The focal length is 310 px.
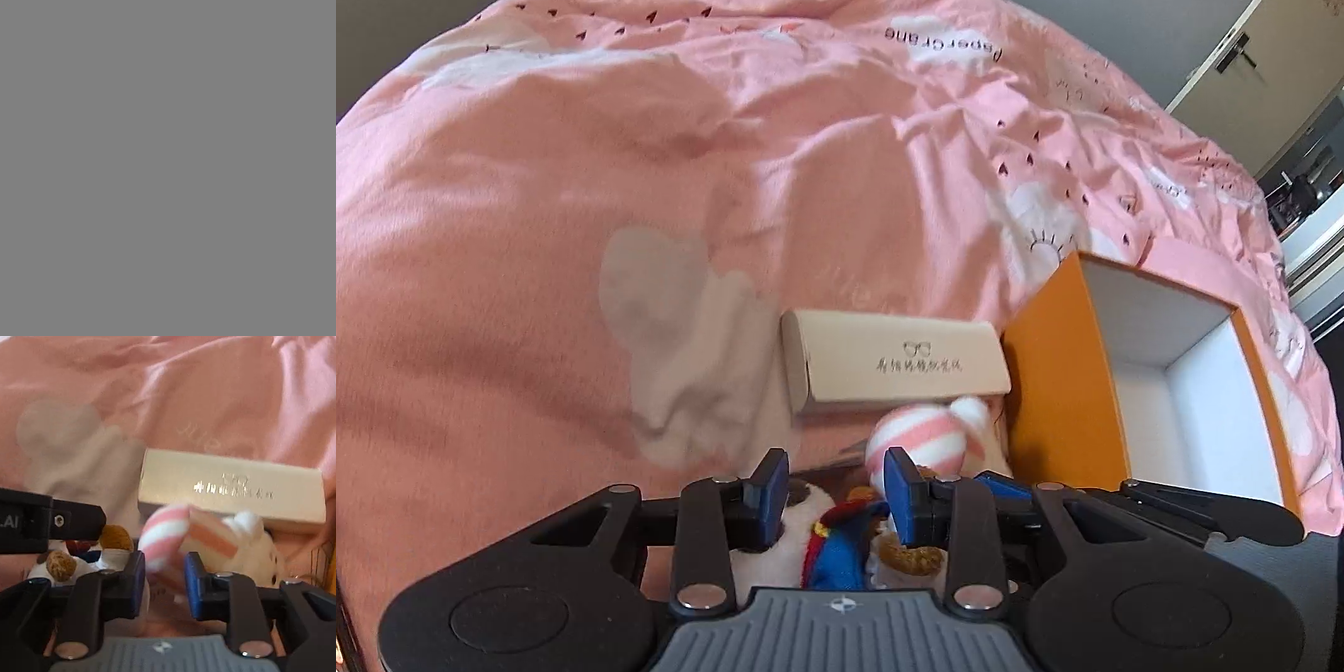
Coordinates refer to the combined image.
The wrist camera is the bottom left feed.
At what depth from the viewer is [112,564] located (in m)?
0.148

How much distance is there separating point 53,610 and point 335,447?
29.9 centimetres

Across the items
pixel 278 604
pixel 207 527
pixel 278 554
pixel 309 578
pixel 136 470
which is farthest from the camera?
pixel 136 470

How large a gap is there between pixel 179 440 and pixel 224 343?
14.1 centimetres

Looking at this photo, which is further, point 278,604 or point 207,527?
point 207,527

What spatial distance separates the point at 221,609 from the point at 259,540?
0.392 ft

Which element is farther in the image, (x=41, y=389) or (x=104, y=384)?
(x=104, y=384)

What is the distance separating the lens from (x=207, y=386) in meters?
0.306

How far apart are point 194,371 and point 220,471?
120 mm

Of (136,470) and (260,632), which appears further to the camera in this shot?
(136,470)

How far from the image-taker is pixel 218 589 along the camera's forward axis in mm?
97

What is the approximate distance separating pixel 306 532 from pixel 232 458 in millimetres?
92

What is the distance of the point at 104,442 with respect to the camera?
10.77 inches

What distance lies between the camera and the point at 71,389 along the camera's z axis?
0.275 metres

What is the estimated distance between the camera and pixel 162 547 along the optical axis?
6.94 inches

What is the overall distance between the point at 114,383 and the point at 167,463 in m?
0.106

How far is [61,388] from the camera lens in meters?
0.271

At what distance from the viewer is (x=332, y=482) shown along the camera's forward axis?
0.274 m

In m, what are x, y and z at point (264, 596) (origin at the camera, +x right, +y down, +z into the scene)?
(0.029, 0.028, 0.090)

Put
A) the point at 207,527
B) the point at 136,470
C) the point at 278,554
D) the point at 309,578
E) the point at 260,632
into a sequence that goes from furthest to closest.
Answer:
1. the point at 136,470
2. the point at 309,578
3. the point at 278,554
4. the point at 207,527
5. the point at 260,632

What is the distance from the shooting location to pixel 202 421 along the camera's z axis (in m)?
0.298

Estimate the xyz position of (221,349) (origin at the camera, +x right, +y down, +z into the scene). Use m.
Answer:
(0.061, -0.173, 0.321)

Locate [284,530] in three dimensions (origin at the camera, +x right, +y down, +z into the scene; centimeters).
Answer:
(9.9, 2.3, 25.4)
